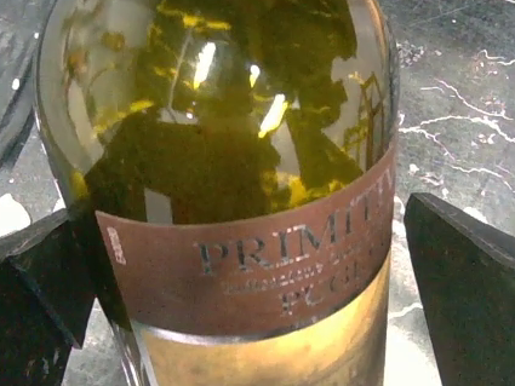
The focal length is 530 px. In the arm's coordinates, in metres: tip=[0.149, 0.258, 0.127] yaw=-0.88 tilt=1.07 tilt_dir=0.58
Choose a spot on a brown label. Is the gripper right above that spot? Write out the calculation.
Brown label: at (234, 281)
Where the gripper would land: (257, 201)
Error right in the picture ~ -0.015 m
Error up in the picture ~ -0.017 m
Picture right, in the arm's axes = (cos(yaw), sin(yaw)) = (cos(-0.88), sin(-0.88)) = (0.637, -0.771)
Picture up, in the arm's axes = (-sin(yaw), cos(yaw)) = (0.771, 0.637)
Move = error right * picture right + error up * picture up = -0.015 * (0.637, -0.771) + (-0.017) * (0.771, 0.637) = (-0.023, 0.001) m
Target = tip + move = (0.149, 0.258) + (-0.023, 0.001) = (0.126, 0.259) m
Distance to move = sqrt((-0.023)**2 + 0.001**2) = 0.023 m
Lined up (within 0.02 m)? 0.023 >= 0.02, so no
